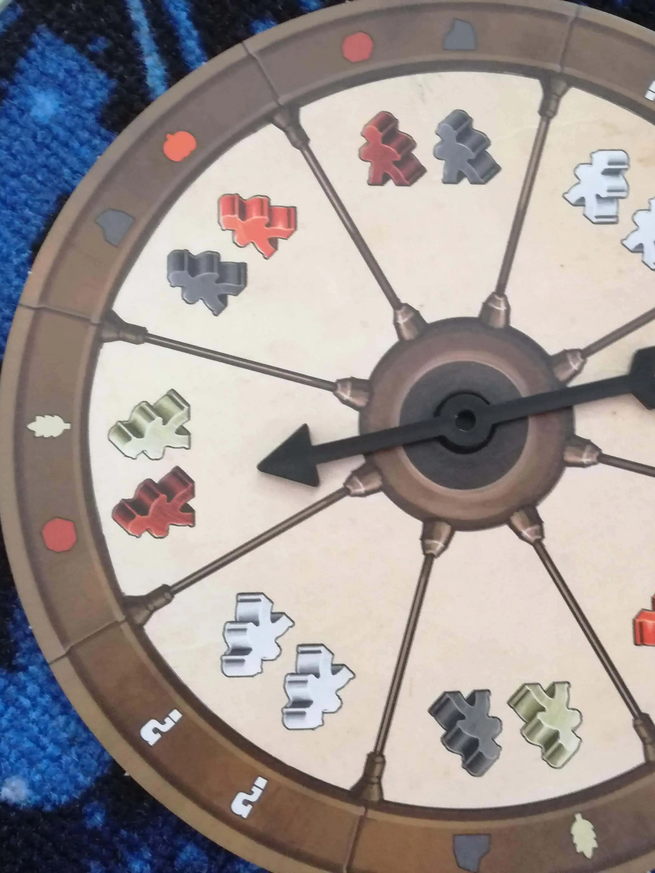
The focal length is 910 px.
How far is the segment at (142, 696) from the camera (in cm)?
20.1
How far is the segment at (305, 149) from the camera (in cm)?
21.8
